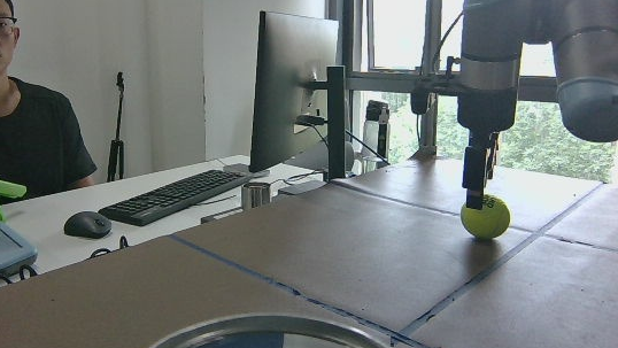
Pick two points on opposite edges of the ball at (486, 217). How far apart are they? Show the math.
True size ≈ 6.4 cm
Endpoints: (465, 227), (507, 208)
Size in the image = √((507 − 465)² + (227 − 208)²) = 46 px
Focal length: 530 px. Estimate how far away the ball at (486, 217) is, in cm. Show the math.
Depth = focal length × true size / size in the image = 530 × 6.4 / 46 = 73.7 cm
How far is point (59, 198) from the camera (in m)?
1.381
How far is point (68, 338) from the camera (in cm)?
53.7
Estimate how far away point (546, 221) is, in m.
0.863
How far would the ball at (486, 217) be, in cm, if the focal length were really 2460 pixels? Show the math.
Depth = focal length × true size / size in the image = 2460 × 6.4 / 46 = 342.3 cm
